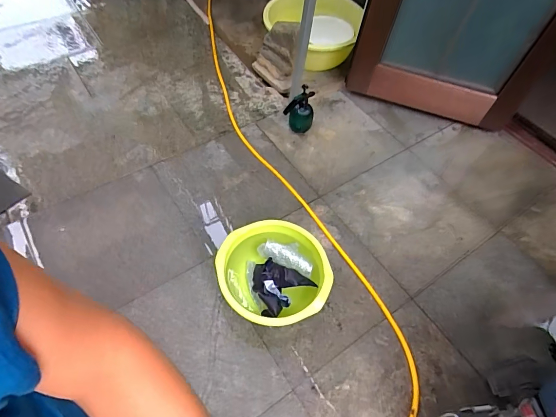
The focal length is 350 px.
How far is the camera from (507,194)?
5.563ft

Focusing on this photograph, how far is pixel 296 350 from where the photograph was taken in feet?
4.12

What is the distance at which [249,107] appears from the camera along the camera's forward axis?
6.227 feet

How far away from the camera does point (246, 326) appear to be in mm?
1297

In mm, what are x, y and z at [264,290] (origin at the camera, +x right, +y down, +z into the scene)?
(-48, 289, 1234)

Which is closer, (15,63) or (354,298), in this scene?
(354,298)

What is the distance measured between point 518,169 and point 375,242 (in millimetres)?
862

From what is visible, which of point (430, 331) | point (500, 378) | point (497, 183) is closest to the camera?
point (500, 378)

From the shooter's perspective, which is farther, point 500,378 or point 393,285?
point 393,285

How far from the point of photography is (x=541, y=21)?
205.6 centimetres

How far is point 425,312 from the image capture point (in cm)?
138.2

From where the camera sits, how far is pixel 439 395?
122.3 centimetres

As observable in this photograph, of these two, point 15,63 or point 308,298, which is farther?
point 15,63

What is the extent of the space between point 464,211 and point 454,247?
0.26 metres

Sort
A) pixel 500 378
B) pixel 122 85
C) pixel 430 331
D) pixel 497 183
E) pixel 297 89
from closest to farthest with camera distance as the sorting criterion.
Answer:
pixel 500 378, pixel 430 331, pixel 497 183, pixel 122 85, pixel 297 89

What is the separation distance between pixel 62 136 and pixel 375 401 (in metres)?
1.73

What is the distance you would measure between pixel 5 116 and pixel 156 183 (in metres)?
0.88

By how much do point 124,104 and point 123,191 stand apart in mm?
541

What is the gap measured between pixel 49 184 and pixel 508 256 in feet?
6.71

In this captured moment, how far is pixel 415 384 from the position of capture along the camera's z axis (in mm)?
1228

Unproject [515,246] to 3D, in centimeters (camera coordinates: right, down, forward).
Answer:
(104.8, 16.7, 154.6)

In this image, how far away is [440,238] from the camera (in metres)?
1.58

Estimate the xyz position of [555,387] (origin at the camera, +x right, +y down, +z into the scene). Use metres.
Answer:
(0.462, 0.298, 0.583)
